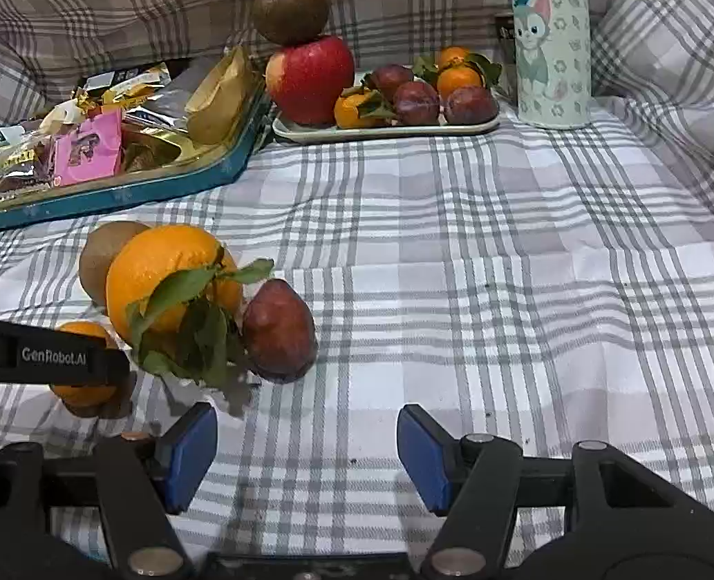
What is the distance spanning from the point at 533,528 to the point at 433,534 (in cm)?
4.1

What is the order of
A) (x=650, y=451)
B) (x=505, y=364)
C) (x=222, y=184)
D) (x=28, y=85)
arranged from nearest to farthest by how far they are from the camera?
(x=650, y=451) → (x=505, y=364) → (x=222, y=184) → (x=28, y=85)

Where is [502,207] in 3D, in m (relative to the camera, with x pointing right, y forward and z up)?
(0.094, 0.321, 0.053)

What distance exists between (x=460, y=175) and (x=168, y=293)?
225 mm

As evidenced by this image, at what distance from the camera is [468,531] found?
6.4 cm

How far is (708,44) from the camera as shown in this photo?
10.66 inches

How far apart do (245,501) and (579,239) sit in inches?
9.11

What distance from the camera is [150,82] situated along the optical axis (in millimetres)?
458

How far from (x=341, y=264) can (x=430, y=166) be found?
0.373 ft

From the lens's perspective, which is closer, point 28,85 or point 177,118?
point 177,118

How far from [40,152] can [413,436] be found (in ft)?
1.408

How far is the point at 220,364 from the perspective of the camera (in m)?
0.210

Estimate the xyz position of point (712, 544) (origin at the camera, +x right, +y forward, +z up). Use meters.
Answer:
(0.050, 0.052, -0.035)

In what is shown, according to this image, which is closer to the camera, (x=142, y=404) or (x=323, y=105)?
(x=142, y=404)

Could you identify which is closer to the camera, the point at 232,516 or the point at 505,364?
the point at 232,516

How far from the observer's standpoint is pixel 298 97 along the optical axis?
15.62 inches

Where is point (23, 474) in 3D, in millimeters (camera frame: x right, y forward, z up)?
(-54, 68, -31)

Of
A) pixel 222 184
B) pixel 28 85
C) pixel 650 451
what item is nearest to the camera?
pixel 650 451

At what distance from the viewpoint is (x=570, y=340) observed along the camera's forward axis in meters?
0.236

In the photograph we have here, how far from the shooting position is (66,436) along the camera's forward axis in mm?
231

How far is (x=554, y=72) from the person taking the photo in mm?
358

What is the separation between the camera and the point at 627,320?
0.240 m

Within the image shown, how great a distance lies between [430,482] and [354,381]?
0.139 m
